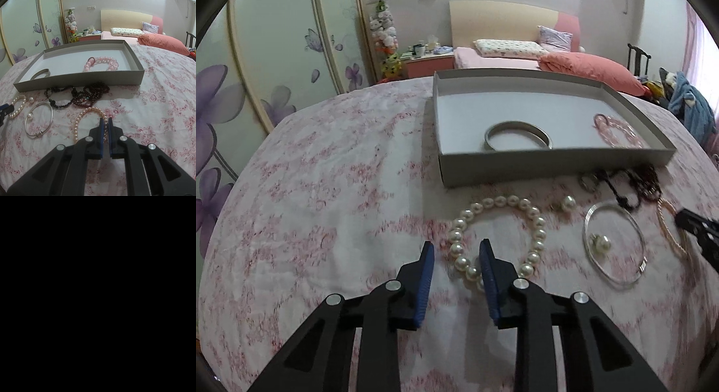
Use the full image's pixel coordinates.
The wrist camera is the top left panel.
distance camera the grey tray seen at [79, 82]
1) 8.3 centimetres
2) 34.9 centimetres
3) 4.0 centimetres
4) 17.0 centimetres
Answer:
4)
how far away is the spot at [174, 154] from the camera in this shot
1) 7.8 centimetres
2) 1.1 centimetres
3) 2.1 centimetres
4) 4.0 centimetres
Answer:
1)
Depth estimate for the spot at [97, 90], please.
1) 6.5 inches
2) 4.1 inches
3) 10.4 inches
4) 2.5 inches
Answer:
1)
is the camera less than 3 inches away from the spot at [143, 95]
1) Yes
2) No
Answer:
2)
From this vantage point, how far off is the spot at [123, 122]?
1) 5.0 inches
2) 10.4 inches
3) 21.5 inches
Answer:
1)
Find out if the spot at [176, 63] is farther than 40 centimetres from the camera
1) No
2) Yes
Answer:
1)
